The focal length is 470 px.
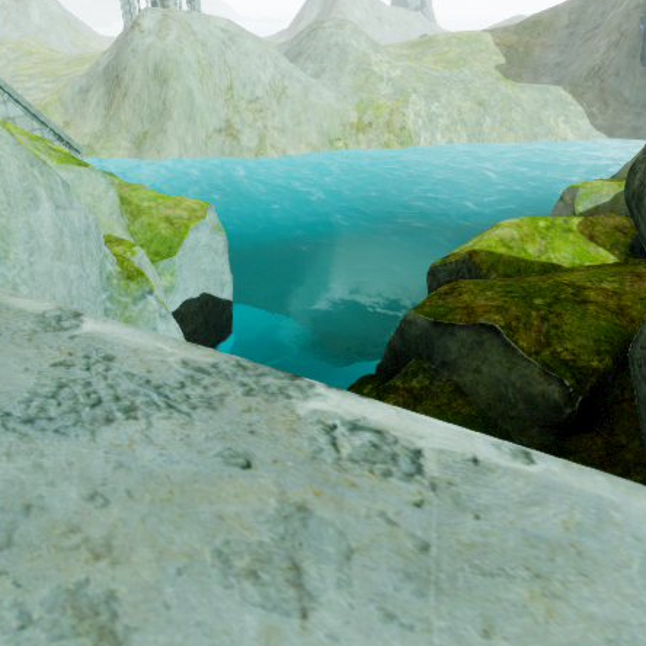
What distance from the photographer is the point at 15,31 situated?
217 feet

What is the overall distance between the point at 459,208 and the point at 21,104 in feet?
104

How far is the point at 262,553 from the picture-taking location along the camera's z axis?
0.64 meters

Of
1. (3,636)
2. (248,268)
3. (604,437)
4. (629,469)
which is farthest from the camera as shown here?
(248,268)

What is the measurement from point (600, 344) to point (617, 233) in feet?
25.5

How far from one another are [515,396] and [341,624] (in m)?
7.79

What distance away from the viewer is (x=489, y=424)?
25.8 feet

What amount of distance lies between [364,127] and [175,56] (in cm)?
1522

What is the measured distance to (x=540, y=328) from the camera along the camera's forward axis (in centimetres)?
801

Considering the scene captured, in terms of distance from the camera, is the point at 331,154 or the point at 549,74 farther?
the point at 549,74

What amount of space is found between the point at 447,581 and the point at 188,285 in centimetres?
1267

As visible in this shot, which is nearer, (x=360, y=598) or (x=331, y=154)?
(x=360, y=598)

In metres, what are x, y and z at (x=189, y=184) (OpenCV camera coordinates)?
(-10.07, -10.30, 35.08)

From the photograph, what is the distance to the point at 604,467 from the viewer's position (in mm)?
6634

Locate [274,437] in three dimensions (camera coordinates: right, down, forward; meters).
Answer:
(-0.09, 0.21, 0.83)

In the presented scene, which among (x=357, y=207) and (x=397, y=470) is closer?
(x=397, y=470)

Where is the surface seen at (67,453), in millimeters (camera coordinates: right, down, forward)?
(-447, 228, 769)

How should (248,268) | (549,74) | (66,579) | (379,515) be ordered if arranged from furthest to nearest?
1. (549,74)
2. (248,268)
3. (379,515)
4. (66,579)

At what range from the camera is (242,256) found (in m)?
32.1

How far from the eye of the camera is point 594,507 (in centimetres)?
75

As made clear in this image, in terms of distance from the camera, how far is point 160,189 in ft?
111

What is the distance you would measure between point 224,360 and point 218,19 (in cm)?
4254

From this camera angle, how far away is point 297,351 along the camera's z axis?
19.6 meters
